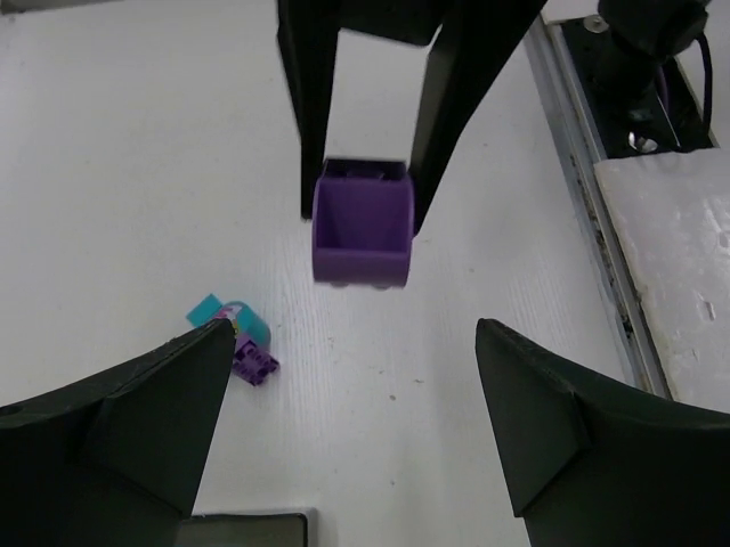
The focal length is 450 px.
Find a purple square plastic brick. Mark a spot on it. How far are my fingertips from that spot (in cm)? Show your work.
Where the fingertips would meet: pixel (350, 328), depth: about 14.9 cm
Purple square plastic brick: pixel (254, 364), depth: about 38.4 cm
Ahead = object depth - fingertip depth = 38.4 - 14.9 = 23.5 cm
Right of the fingertips: about -9.2 cm
Down from the fingertips: about 5.6 cm
Straight-line distance = sqrt(ahead^2 + right^2 + down^2) = sqrt(23.5^2 + (-9.2)^2 + 5.6^2) = 25.9 cm
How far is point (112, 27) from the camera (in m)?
0.586
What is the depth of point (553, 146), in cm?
48.1
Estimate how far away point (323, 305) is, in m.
0.432
